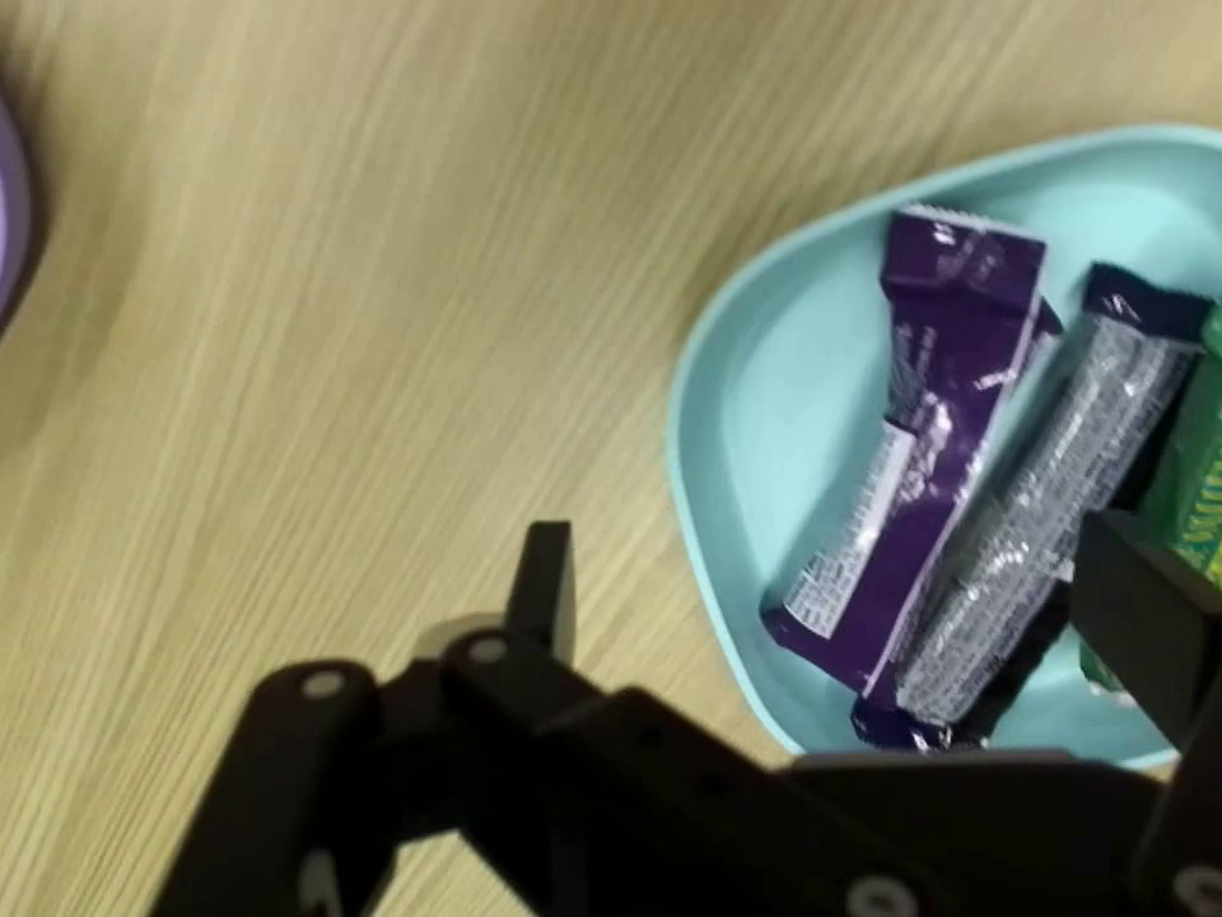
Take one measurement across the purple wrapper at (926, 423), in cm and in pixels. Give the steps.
Physical size ≈ 13.8 cm
Edges: (841, 682), (992, 225)
Size in pixels = √((992 - 841)² + (682 - 225)²) = 481 px
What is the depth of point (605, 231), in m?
0.267
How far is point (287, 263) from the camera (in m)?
0.276
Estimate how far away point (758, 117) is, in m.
0.254
